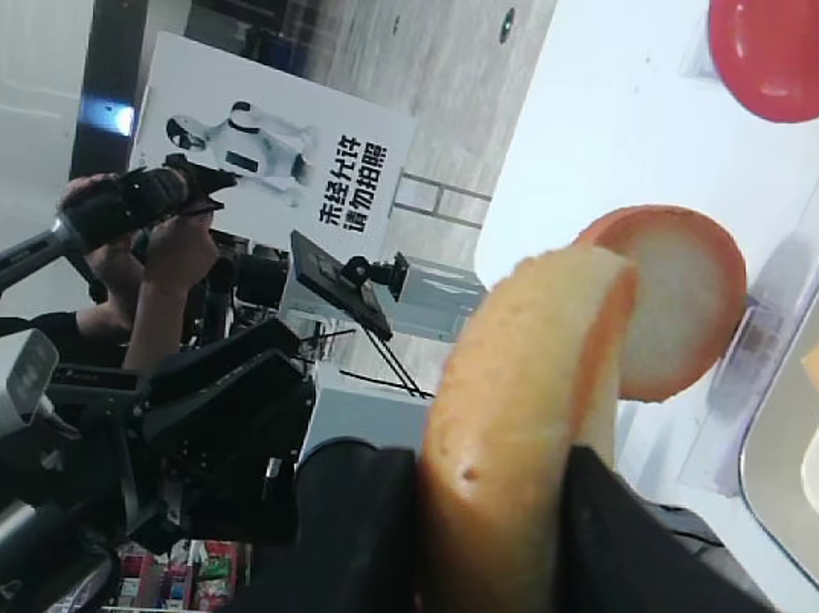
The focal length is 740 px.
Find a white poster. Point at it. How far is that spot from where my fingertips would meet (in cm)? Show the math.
Where the fingertips would meet: pixel (483, 494), depth: about 12.2 cm
White poster: pixel (314, 153), depth: about 305.5 cm
Ahead = object depth - fingertip depth = 305.5 - 12.2 = 293.3 cm
Right of the fingertips: about -70.0 cm
Down from the fingertips: about -79.8 cm
Straight-line distance = sqrt(ahead^2 + right^2 + down^2) = sqrt(293.3^2 + (-70.0)^2 + (-79.8)^2) = 311.9 cm
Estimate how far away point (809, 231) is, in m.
0.333
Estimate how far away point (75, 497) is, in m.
0.373
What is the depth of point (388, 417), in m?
1.004
